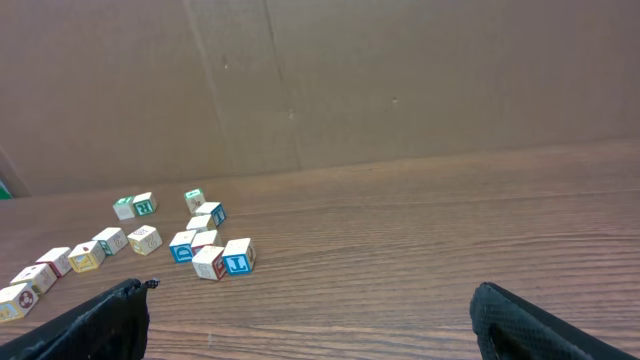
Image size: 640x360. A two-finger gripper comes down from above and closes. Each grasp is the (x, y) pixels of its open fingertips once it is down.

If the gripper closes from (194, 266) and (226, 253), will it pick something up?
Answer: Yes

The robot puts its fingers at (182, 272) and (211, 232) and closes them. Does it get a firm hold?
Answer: No

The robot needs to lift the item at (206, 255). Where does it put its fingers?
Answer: [[187, 270], [231, 236]]

